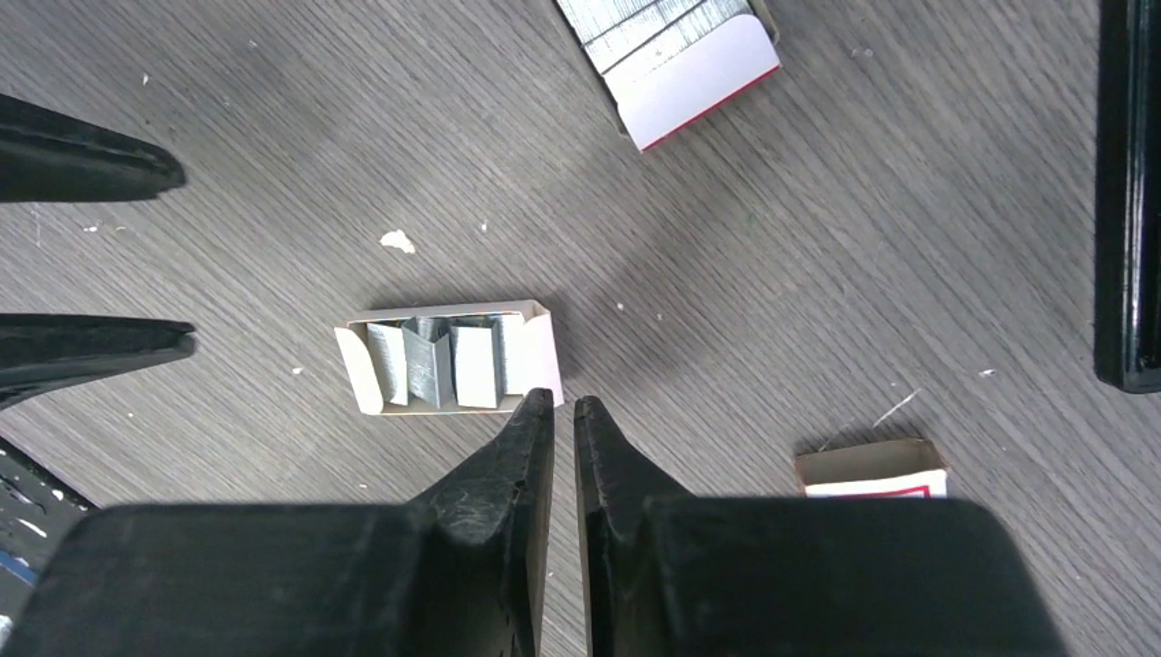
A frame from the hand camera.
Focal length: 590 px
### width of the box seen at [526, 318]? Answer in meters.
About 0.03 m across.

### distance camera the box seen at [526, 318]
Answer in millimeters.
That's 164 mm.

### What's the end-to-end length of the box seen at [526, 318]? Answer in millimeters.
It measures roughly 63 mm.

